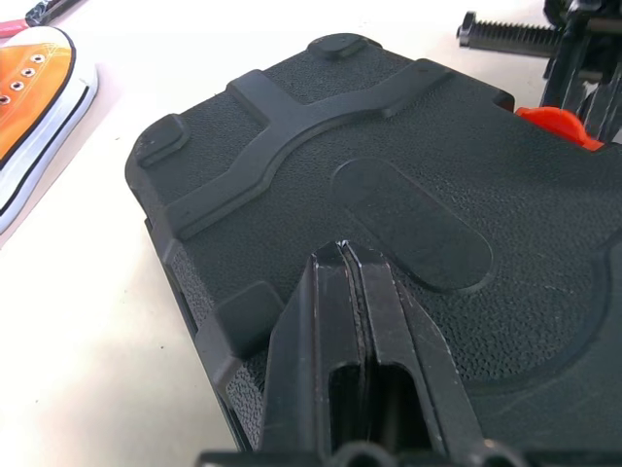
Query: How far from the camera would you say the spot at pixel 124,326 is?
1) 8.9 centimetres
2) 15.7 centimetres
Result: 2) 15.7 centimetres
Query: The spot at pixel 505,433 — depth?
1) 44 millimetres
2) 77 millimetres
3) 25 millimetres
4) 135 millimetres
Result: 2) 77 millimetres
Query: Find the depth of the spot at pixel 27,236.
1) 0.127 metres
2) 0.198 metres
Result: 2) 0.198 metres
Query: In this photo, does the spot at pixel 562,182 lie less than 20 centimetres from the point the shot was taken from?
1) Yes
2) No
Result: 1) Yes
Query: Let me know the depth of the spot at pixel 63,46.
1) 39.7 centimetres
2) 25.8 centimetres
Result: 2) 25.8 centimetres
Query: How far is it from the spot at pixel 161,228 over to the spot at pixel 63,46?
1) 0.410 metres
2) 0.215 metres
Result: 2) 0.215 metres
